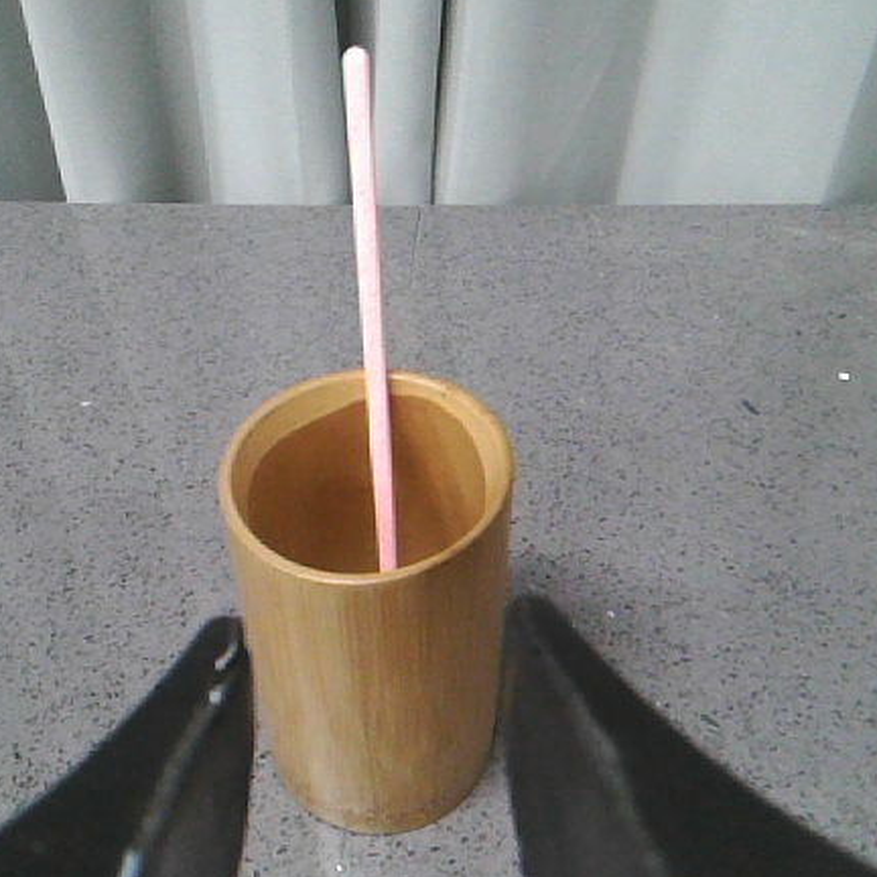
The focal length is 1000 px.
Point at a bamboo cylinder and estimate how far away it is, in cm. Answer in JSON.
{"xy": [378, 664], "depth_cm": 25.8}
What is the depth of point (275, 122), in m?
0.61
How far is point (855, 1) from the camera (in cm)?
53.5
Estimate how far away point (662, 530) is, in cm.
41.8
